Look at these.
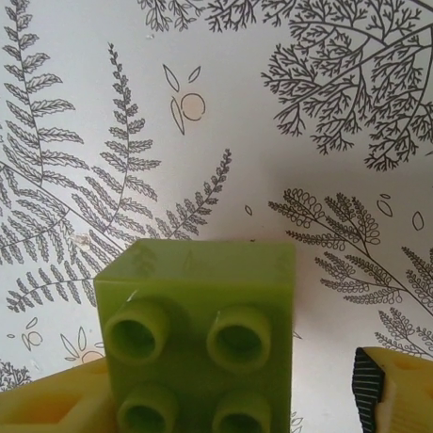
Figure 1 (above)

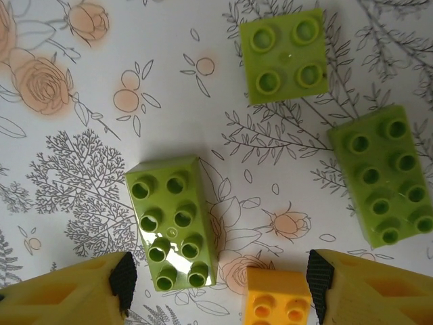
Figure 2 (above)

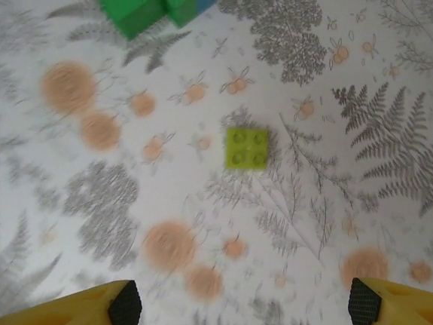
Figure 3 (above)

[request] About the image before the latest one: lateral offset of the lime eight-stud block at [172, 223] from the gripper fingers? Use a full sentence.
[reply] Centering the tool tip on the lime eight-stud block at [172, 223] calls for a sideways translation of 2.2 centimeters to the left.
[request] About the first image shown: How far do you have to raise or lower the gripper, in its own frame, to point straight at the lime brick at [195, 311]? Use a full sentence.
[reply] To line the gripper up with the lime brick at [195, 311] in its own frame, it must move 3.2 centimeters up.
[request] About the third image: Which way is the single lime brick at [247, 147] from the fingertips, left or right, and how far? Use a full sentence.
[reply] The sideways correction needed to align the end effector with the single lime brick at [247, 147] is 0.5 centimeters to the right.
